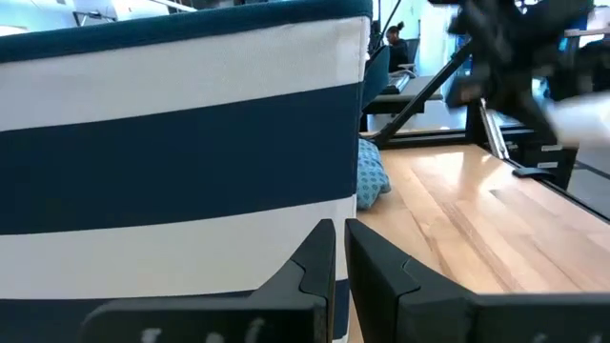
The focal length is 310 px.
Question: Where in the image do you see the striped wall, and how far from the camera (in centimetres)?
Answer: 172,171, 15.8 centimeters

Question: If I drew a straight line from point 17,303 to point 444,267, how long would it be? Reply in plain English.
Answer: Between point 17,303 and point 444,267, the distance is 37.1 centimeters.

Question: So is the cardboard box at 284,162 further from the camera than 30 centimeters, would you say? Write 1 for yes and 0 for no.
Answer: I can't tell, because I don't see any cardboard box.

